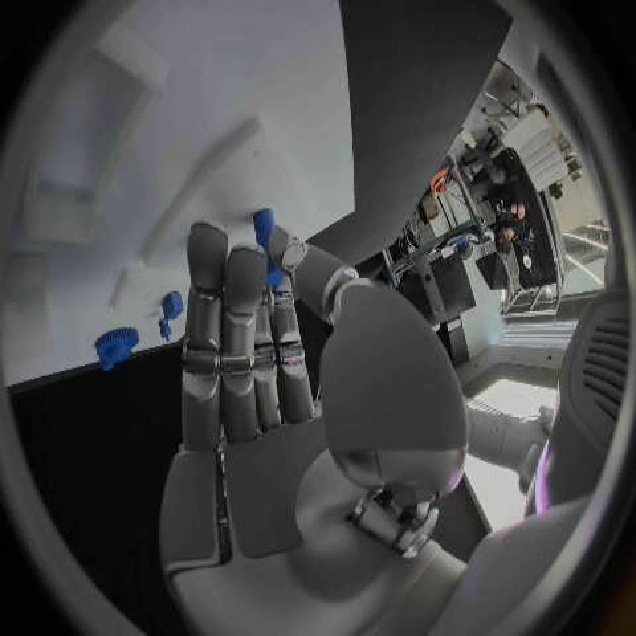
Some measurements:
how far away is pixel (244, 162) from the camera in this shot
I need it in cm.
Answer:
8.5 centimeters.
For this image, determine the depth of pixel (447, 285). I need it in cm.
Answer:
87.9 centimeters.
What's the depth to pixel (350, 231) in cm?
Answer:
29.0 centimeters.
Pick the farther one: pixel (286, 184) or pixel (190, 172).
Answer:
Pixel (286, 184).
